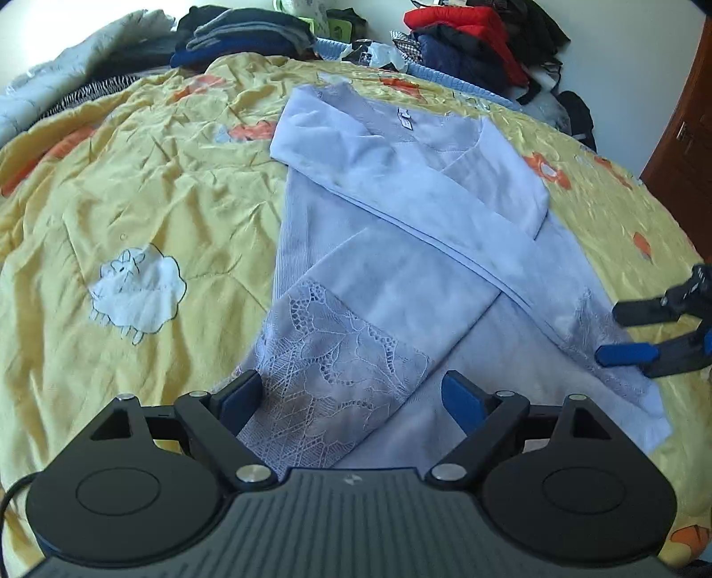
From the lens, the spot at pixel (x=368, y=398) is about 15 cm away.
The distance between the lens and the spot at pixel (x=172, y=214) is 21 cm.
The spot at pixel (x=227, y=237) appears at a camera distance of 21 cm.
